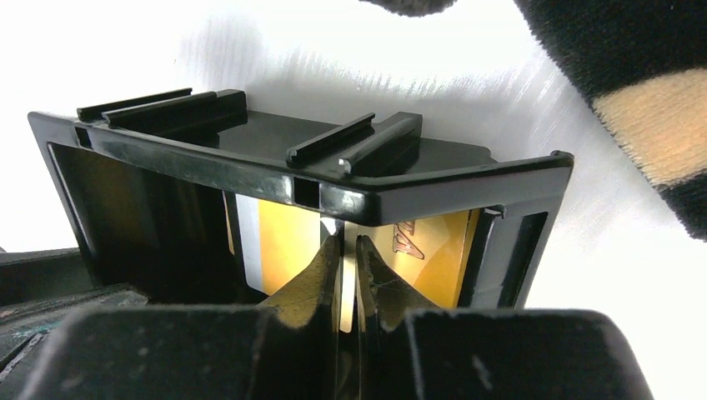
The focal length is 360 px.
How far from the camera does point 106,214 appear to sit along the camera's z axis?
0.153m

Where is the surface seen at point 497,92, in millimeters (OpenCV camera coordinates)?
(51, -39, 127)

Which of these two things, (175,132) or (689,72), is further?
(175,132)

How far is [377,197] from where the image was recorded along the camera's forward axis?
0.076 m

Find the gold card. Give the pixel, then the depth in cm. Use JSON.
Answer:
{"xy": [284, 237], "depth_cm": 16.1}

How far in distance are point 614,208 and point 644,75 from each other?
46 mm

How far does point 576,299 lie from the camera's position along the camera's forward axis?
0.470 ft

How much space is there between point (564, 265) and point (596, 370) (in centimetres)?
12.7

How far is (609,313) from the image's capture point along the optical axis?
140mm

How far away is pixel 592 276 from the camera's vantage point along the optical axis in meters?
0.137

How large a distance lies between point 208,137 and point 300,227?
2.01 inches

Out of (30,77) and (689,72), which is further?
(30,77)

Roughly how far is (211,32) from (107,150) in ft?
0.298

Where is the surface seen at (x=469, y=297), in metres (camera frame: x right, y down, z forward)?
(0.037, 0.030, 0.113)

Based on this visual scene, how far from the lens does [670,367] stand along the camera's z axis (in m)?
0.137

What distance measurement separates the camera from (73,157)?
136mm

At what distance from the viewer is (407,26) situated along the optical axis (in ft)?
0.432

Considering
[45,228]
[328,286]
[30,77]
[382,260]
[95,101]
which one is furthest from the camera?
[45,228]
